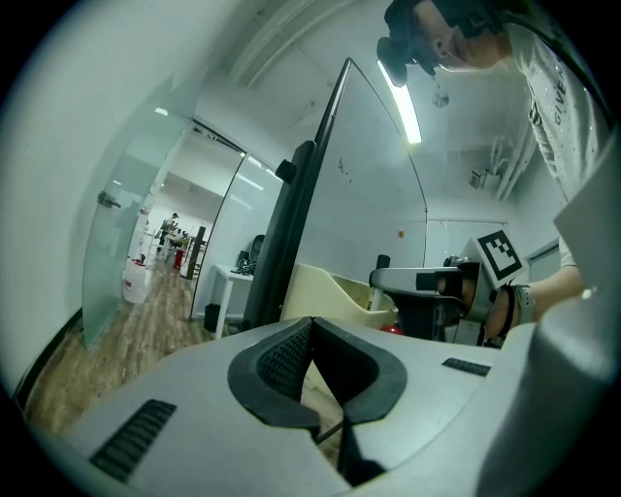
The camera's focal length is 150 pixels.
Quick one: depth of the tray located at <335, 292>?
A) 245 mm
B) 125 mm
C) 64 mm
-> B)
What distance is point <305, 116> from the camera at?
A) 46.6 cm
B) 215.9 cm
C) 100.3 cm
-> B)
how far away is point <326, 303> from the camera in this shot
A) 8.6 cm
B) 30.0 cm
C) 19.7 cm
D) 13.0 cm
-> D)
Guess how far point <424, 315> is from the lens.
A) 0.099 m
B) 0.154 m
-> B)
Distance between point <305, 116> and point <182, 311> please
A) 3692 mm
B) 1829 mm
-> A)
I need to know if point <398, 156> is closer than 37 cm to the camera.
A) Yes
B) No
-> B)
